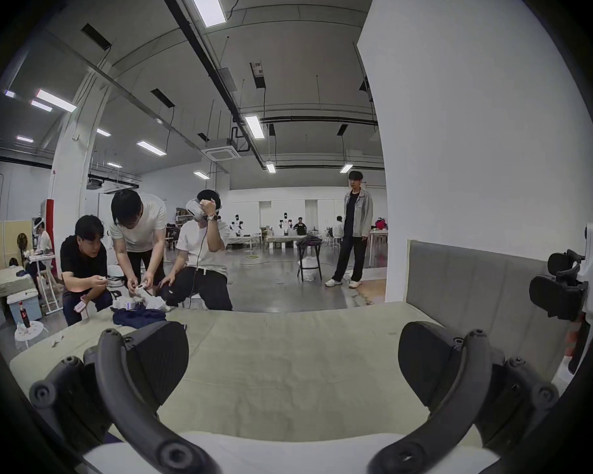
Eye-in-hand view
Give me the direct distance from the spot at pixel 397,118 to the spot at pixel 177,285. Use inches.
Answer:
about 78.9 inches
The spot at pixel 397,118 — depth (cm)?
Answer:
about 109.1 centimetres
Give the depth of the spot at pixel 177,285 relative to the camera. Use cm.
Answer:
about 108.9 centimetres
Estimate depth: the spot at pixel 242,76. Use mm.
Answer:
about 3938 millimetres
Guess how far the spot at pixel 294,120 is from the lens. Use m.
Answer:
about 4.218 metres
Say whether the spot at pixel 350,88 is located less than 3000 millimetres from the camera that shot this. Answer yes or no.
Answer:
no
